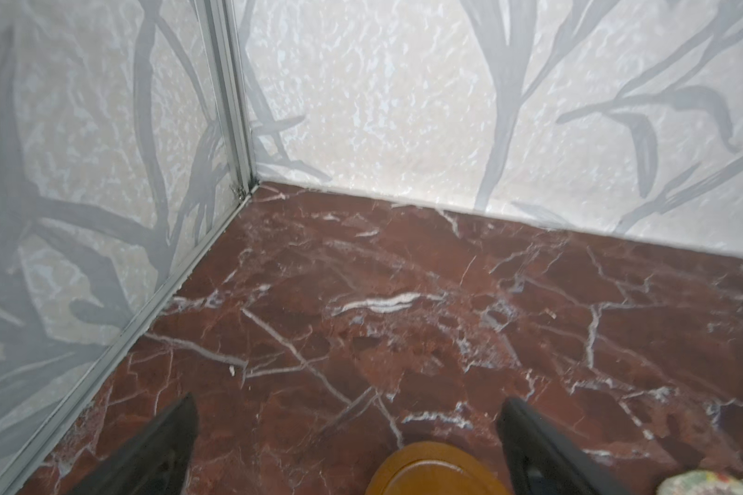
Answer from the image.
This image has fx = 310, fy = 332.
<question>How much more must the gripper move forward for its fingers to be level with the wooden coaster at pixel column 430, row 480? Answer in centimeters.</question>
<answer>about 6.0 centimeters</answer>
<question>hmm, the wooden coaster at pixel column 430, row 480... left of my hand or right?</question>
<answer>right</answer>
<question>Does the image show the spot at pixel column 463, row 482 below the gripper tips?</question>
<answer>yes</answer>
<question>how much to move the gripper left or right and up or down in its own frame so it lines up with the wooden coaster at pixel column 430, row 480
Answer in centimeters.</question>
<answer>5.8 centimeters to the right and 14.8 centimeters down</answer>
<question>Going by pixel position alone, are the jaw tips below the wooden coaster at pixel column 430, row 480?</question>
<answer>no</answer>
